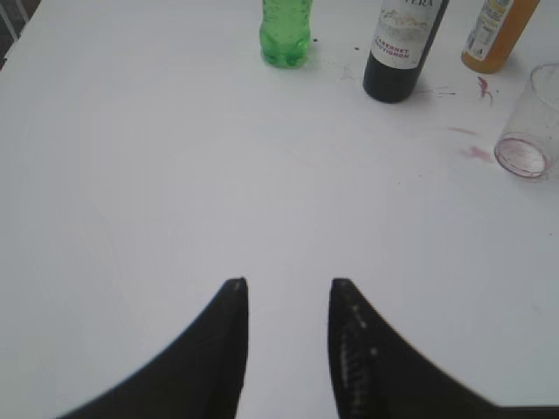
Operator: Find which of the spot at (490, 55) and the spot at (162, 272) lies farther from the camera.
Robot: spot at (490, 55)
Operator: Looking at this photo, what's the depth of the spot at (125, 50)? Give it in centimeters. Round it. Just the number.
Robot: 49
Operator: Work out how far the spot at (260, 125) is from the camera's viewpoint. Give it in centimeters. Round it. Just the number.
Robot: 42
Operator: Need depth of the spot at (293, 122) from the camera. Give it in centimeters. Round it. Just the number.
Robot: 43
